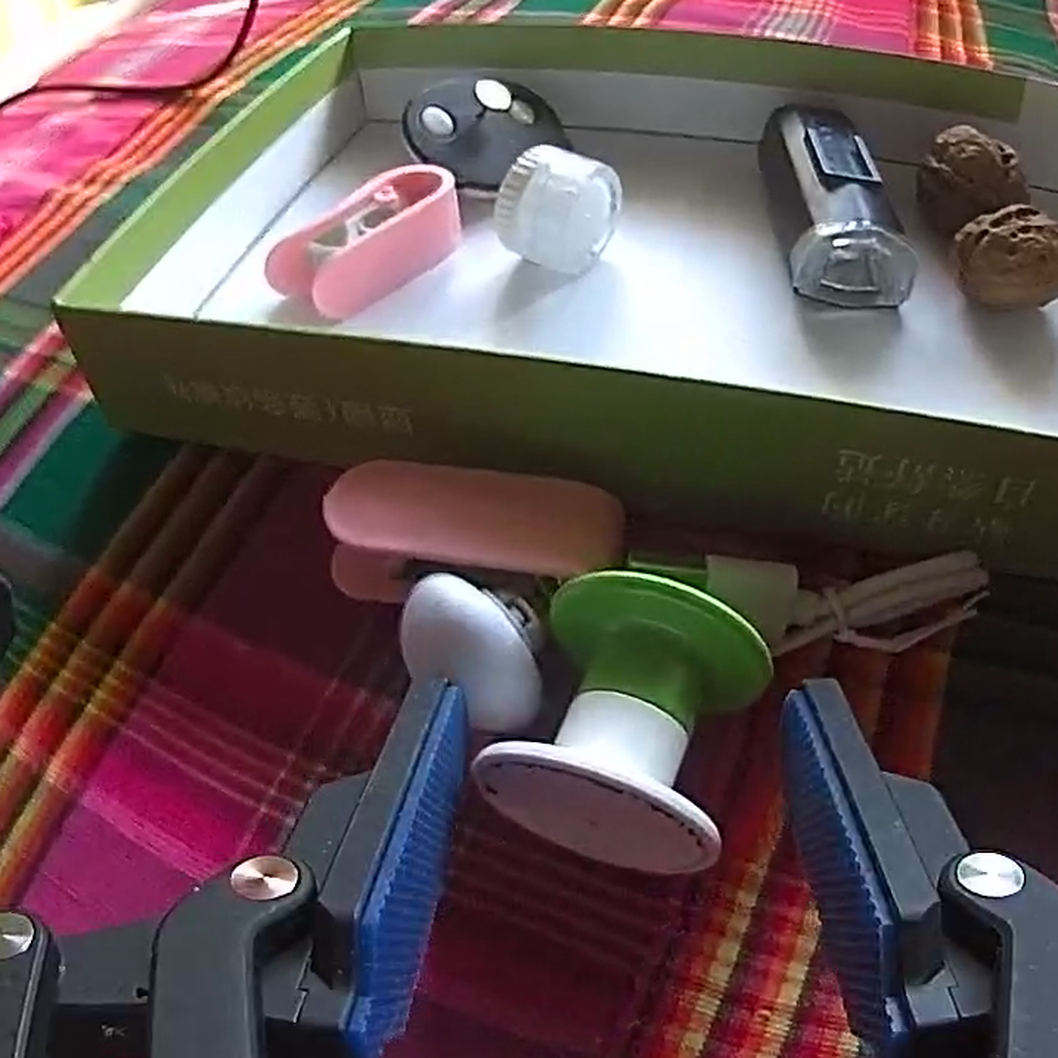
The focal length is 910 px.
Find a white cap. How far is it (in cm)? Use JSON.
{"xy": [561, 201], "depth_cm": 19.6}
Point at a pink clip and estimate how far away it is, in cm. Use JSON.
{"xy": [388, 233], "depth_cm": 19.8}
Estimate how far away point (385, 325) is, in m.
0.200
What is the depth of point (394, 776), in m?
0.095
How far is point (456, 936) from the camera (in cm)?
11.7
